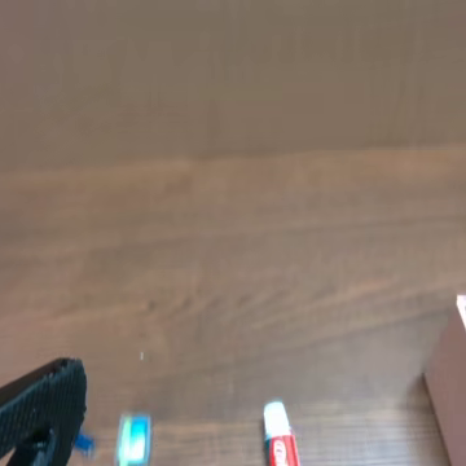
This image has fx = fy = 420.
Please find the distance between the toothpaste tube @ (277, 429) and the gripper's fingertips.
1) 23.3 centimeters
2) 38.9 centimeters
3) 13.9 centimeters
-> 1)
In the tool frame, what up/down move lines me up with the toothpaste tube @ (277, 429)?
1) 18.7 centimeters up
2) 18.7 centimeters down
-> 2)
